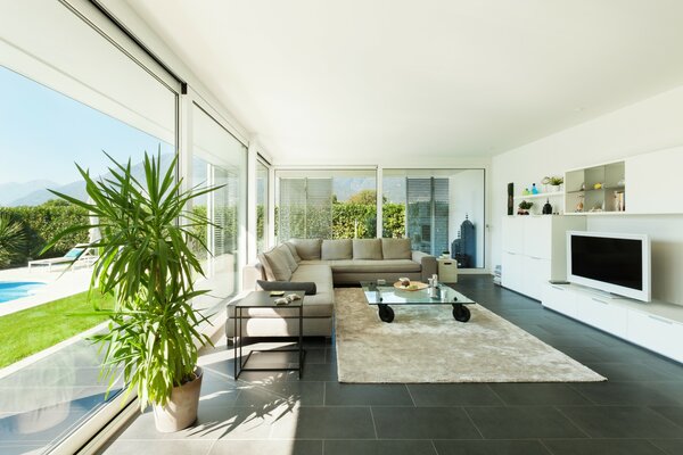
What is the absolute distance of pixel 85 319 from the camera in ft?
6.54

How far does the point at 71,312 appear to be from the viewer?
6.06 ft

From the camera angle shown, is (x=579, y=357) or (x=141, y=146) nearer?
(x=141, y=146)

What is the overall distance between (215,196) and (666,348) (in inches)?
200

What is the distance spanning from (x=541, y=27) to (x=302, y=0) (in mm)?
1749

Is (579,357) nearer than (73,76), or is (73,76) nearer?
(73,76)

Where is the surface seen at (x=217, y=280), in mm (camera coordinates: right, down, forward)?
(-1702, 730, 4355)

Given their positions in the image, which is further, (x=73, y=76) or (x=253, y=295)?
(x=253, y=295)

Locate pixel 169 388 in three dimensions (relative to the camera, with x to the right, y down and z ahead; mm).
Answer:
(-1026, 958, 1880)

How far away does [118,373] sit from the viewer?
90.1 inches

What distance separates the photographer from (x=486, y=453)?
1.78 metres

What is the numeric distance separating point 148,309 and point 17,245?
0.65 meters

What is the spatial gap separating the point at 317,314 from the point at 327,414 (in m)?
1.26

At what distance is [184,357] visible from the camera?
186cm

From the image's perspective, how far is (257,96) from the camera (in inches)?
145

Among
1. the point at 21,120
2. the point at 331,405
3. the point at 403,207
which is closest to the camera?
the point at 21,120

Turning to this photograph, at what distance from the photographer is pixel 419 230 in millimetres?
7570

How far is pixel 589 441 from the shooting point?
1.87 m

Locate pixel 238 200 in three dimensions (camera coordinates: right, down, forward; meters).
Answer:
(-1.65, -0.43, 5.07)

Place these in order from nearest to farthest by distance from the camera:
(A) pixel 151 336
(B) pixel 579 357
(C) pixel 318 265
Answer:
(A) pixel 151 336 → (B) pixel 579 357 → (C) pixel 318 265

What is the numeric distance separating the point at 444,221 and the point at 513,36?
5466 millimetres

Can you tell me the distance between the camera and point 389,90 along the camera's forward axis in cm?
346

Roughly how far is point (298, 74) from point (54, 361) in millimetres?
2871
